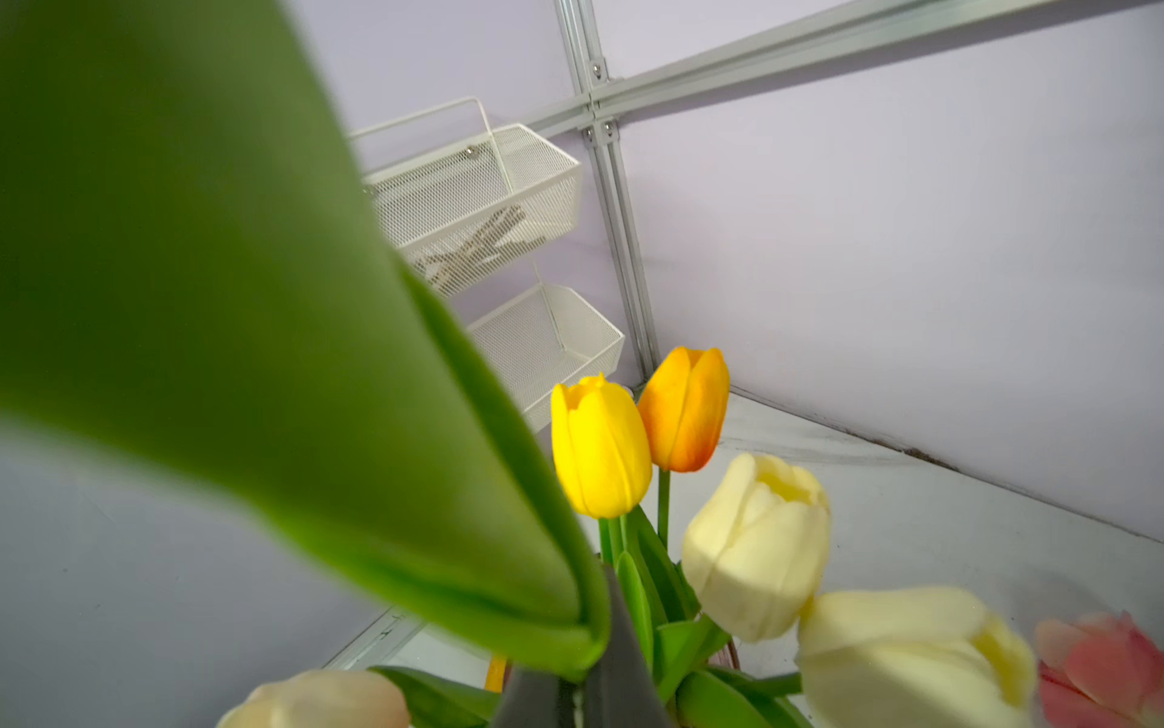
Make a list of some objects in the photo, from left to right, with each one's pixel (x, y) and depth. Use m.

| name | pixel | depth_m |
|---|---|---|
| white tulip | [313, 699] | 0.106 |
| white mesh basket | [545, 337] | 0.545 |
| white mesh basket | [570, 165] | 0.361 |
| yellow tulip | [603, 463] | 0.133 |
| yellow tulip | [682, 407] | 0.141 |
| yellow tulip | [753, 556] | 0.106 |
| yellow tulip | [929, 657] | 0.079 |

